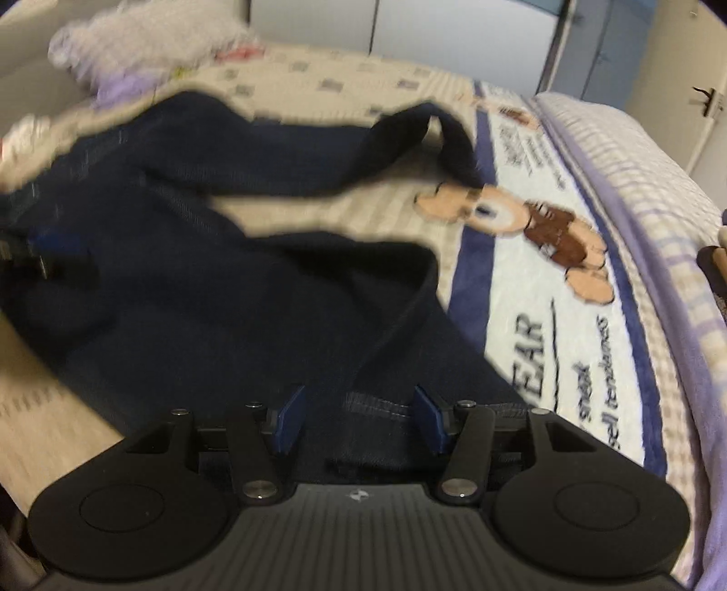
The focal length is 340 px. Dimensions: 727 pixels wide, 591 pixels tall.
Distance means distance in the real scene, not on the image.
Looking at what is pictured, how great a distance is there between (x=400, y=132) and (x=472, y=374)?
0.816 feet

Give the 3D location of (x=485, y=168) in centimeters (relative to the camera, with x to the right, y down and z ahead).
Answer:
(17.4, -19.1, 41.2)

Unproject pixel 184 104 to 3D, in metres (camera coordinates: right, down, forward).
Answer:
(-0.230, -0.269, 0.343)

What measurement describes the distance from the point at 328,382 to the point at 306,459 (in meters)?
0.050

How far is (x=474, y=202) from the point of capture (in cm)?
33.5

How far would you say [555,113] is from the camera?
71.3 centimetres

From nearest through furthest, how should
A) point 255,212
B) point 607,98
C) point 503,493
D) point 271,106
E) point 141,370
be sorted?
point 503,493 → point 141,370 → point 255,212 → point 271,106 → point 607,98

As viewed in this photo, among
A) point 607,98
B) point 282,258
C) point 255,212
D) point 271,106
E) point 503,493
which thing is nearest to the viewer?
point 503,493

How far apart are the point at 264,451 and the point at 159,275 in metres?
0.191

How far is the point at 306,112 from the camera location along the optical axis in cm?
48.6

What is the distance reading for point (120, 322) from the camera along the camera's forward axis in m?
0.187

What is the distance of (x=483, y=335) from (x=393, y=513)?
7.59 inches

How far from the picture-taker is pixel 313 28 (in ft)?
4.232

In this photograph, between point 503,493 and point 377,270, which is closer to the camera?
point 503,493

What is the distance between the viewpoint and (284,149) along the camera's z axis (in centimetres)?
35.4

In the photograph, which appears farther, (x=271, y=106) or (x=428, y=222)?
(x=271, y=106)

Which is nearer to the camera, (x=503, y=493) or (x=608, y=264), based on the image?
(x=503, y=493)

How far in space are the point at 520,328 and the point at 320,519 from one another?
22.2 cm

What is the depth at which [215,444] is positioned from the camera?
3.24 inches

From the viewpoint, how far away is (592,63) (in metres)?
1.956

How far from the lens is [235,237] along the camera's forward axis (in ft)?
0.791

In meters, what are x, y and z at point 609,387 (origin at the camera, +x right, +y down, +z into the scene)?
(0.192, 0.060, 0.202)

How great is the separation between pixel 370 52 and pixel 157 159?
1564 millimetres
